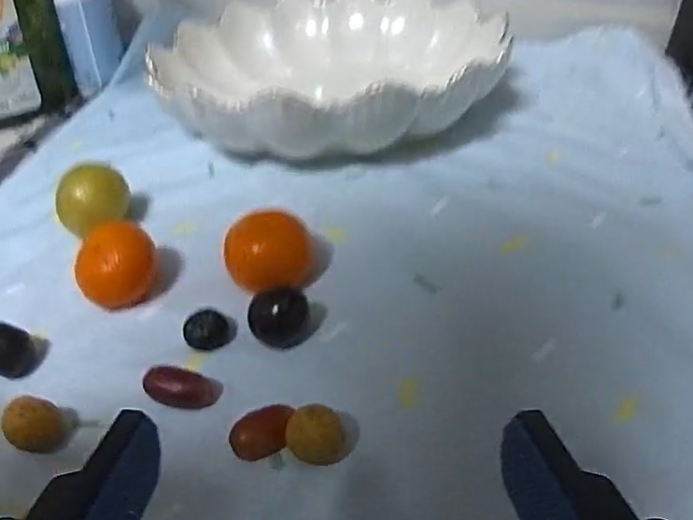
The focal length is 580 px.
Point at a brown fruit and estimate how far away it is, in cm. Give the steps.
Location: (316, 434)
Edges: (285, 435), (348, 435)
Size in pixels = 348 − 285 = 63 px
True size ≈ 2.3 cm
Distance from the camera = focal length × true size ÷ size in pixels = 580 × 2.3 ÷ 63 = 21.2 cm
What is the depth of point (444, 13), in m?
0.475
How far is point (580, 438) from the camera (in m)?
0.202
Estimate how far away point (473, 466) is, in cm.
20.0
